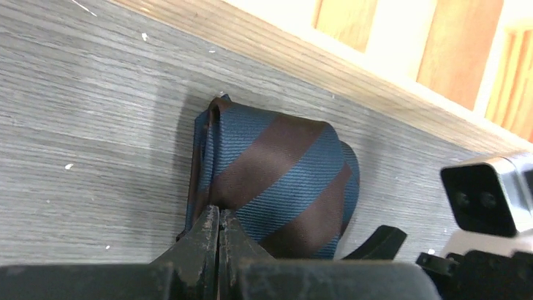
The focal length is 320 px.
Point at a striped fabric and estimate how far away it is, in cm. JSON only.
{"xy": [276, 168], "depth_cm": 14.1}
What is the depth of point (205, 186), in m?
0.14
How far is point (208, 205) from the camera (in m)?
0.14
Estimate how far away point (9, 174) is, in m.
0.14
